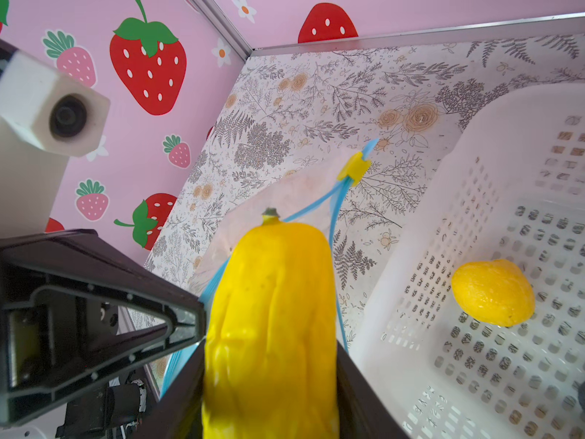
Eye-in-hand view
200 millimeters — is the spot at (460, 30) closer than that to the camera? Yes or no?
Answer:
no
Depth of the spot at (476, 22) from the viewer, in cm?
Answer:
35.5
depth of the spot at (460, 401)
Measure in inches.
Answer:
9.7
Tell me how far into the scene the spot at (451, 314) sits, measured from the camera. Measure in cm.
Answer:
26.7
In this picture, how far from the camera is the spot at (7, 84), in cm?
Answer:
8.2
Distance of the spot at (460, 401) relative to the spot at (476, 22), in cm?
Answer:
43.3
